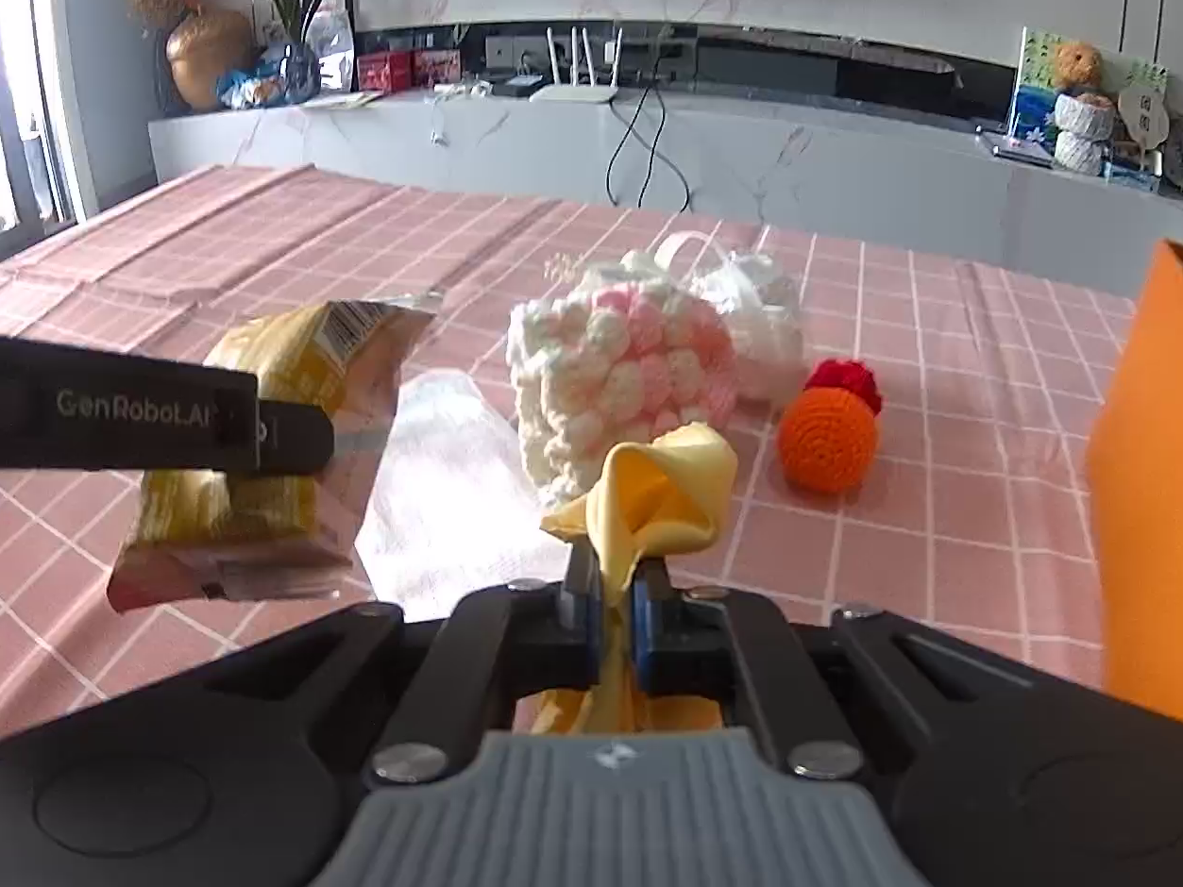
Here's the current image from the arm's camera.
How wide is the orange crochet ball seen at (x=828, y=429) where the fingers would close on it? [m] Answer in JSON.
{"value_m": 0.039}

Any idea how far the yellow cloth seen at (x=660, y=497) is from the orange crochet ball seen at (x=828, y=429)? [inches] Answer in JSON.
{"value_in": 6.5}

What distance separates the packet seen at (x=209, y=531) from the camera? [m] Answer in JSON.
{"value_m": 0.148}

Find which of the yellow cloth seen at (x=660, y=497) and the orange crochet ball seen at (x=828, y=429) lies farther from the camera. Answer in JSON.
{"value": "orange crochet ball"}

